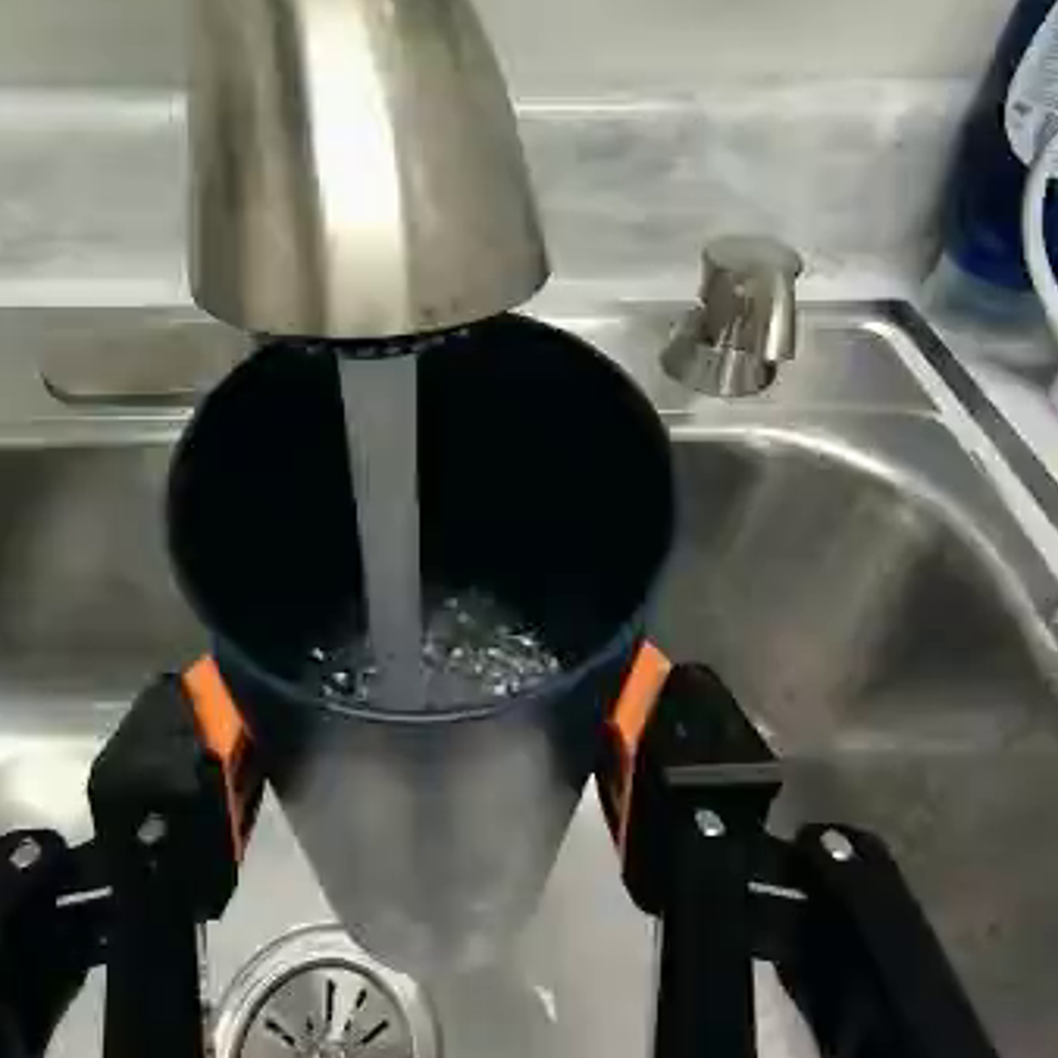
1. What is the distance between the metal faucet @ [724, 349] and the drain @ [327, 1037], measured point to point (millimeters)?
385
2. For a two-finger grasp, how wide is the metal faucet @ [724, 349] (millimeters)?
43
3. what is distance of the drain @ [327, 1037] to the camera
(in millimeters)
367
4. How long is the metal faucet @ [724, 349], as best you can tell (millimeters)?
69
